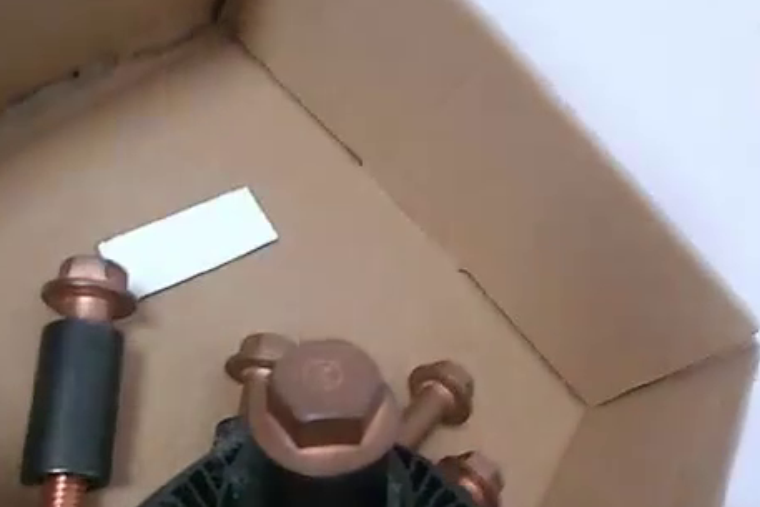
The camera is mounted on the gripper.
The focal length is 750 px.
Question: Length of the dark cylindrical metal sleeve near (80, 351)? Use inches. Digits only.
Answer: 1.3

Question: How far is the dark cylindrical metal sleeve near (80, 351) from me, looking through this camera? Use inches. Digits only.
Answer: 6.3

